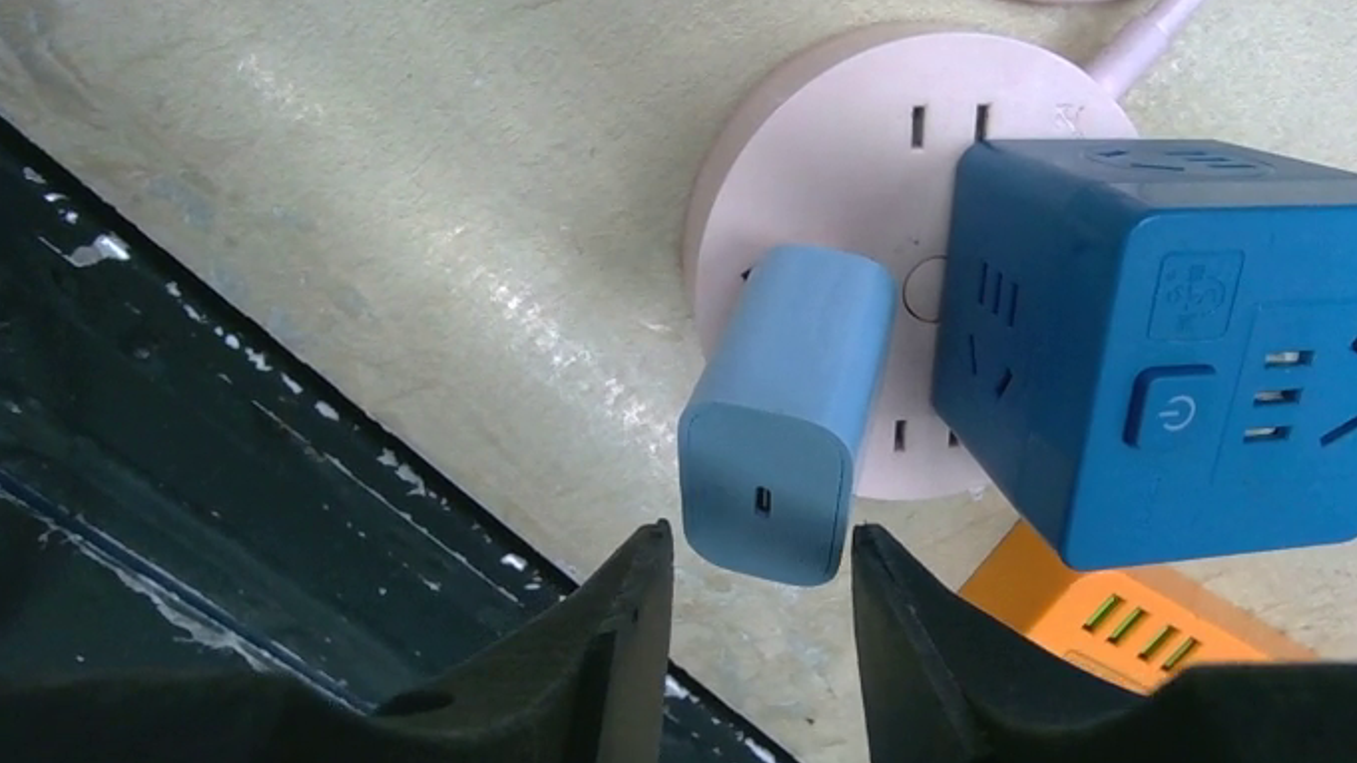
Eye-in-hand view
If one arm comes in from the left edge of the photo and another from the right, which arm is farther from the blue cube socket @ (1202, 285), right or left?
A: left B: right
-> A
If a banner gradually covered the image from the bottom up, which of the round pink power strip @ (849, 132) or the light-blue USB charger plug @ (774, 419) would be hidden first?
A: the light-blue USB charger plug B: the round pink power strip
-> A
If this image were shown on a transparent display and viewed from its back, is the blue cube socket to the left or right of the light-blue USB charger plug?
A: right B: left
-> B
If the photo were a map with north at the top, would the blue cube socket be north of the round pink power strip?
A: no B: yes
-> A
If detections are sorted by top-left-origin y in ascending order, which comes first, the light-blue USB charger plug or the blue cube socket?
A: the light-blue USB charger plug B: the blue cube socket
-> B
